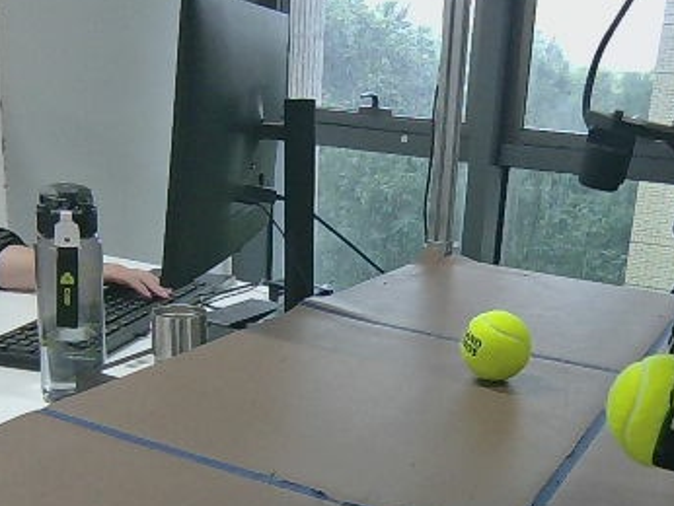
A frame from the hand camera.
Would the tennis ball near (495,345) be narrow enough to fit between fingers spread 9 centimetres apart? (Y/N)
Y
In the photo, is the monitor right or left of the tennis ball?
left
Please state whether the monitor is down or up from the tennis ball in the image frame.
up
